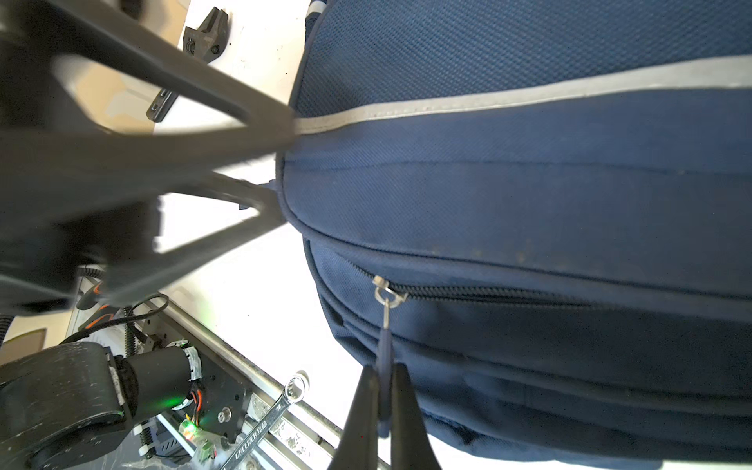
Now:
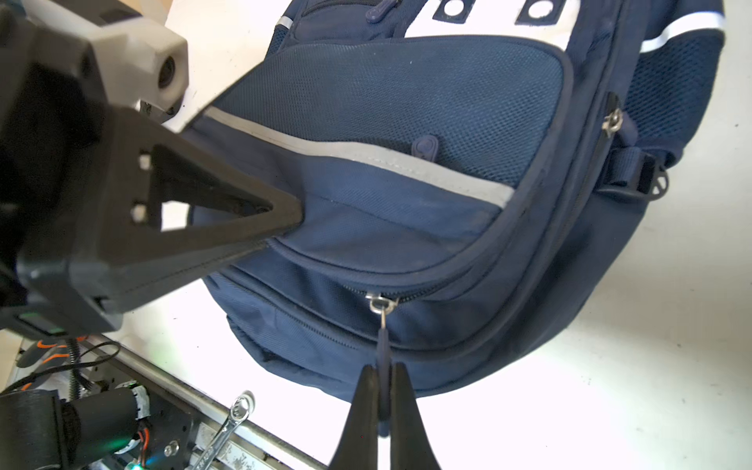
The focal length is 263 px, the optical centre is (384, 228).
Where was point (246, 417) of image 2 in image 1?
[301, 398]
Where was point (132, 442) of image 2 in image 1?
[186, 401]
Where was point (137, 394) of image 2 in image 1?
[189, 355]
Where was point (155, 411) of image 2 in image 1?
[207, 374]
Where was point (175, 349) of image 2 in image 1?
[225, 314]
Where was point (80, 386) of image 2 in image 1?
[135, 338]
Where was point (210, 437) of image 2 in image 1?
[263, 410]
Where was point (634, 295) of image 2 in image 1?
out of view
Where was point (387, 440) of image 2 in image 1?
on the gripper
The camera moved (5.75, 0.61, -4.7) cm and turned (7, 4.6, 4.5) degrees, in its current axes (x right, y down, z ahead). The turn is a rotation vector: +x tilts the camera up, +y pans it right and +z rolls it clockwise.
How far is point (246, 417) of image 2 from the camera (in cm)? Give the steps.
Same point in image 1: (301, 398)
Lens distortion: small, but non-square pixels can throw off triangulation
Depth ~ 27.4 cm
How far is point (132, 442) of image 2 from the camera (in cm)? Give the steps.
Same point in image 1: (186, 401)
Lens distortion: small, but non-square pixels can throw off triangulation
Depth ~ 29.8 cm
